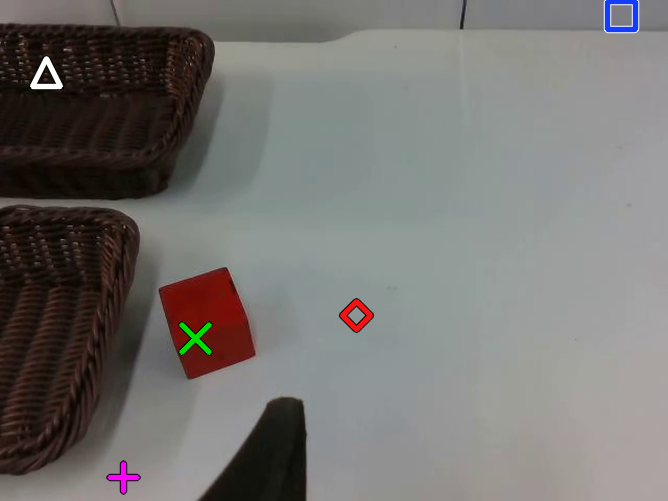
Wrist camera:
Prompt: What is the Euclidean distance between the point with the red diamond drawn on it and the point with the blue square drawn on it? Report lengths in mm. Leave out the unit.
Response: 486

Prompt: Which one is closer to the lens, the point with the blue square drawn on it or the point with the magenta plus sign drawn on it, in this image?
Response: point with the magenta plus sign drawn on it

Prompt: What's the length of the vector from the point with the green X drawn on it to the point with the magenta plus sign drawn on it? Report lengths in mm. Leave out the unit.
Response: 95

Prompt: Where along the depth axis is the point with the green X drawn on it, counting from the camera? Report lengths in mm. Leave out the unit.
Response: 407

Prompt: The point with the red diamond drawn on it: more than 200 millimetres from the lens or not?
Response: Yes.

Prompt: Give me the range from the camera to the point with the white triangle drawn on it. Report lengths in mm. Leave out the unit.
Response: 629

